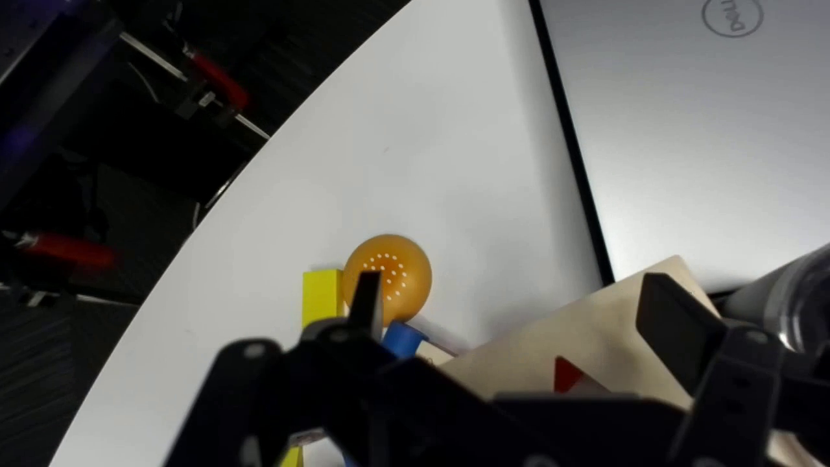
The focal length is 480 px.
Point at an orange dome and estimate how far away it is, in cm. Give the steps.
Position in the image: (390, 255)
Edges: (351, 254), (425, 300)
Span in the image = sqrt((425 - 351)**2 + (300 - 254)**2) = 87 px
Real span ~ 6.7 cm
Distance from the camera = focal length * real span / span in the image = 480 * 6.7 / 87 = 37.0 cm
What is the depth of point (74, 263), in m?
0.47
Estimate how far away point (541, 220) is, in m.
0.34
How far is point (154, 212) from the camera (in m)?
1.41
